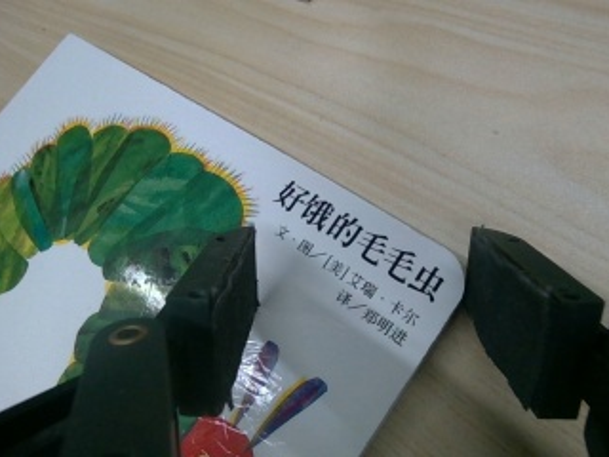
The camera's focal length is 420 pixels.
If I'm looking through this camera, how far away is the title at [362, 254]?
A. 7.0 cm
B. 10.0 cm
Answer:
B
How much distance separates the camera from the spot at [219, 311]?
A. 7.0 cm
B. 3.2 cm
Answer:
A
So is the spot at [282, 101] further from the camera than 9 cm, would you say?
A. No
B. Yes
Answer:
B
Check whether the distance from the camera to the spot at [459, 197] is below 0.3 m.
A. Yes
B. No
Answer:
A
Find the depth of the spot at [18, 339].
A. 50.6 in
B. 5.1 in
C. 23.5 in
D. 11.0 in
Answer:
B
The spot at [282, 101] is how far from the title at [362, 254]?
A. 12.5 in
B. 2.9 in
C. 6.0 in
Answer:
B
